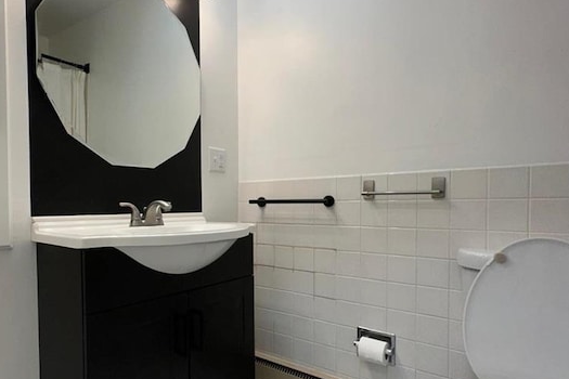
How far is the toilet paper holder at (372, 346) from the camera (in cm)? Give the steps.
Edge pixels: (354, 346), (395, 346)
Real size ≈ 16.6 cm
Size in pixels = 395 - 354 = 41 px
Focal length ≈ 370 px
Distance = focal length · real size / size in pixels = 370 · 16.6 / 41 = 149.8 cm
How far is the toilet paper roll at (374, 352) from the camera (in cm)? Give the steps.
Edge pixels: (355, 344), (390, 353)
Real size ≈ 14.2 cm
Size in pixels = √((390 - 355)² + (353 - 344)²) = 36 px
Distance = focal length · real size / size in pixels = 370 · 14.2 / 36 = 145.9 cm
